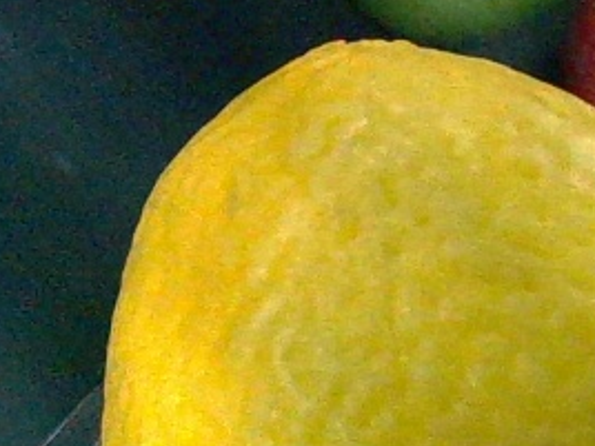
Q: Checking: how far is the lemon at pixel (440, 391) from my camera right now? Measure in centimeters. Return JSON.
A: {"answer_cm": 6.3}
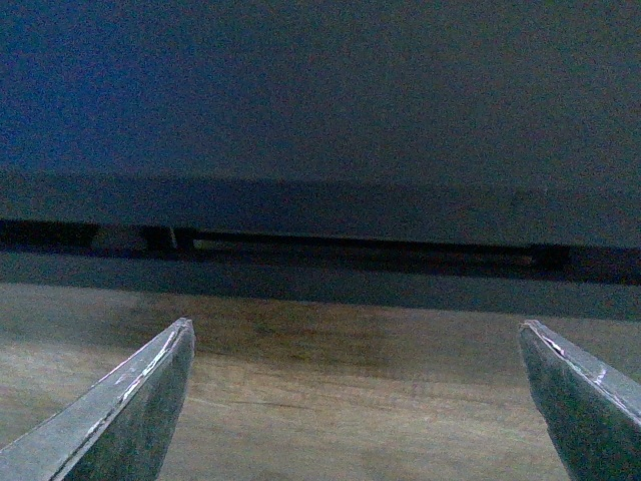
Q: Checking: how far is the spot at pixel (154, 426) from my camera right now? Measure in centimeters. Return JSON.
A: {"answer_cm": 8.2}
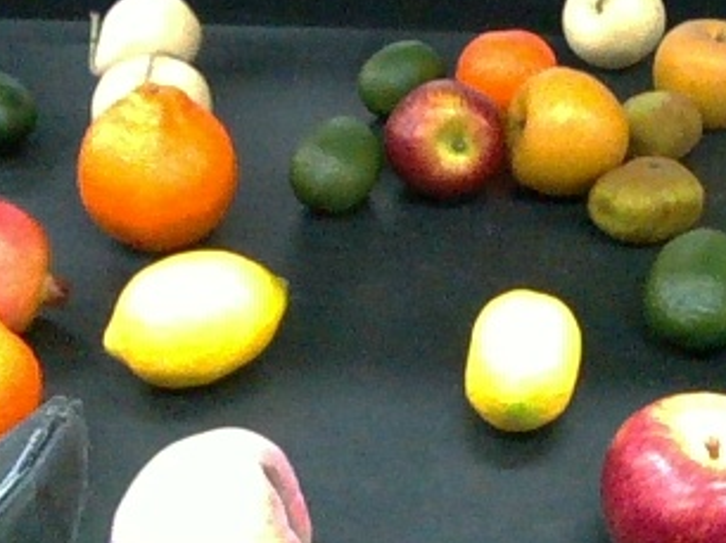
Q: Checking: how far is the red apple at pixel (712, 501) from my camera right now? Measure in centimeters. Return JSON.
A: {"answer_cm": 34.0}
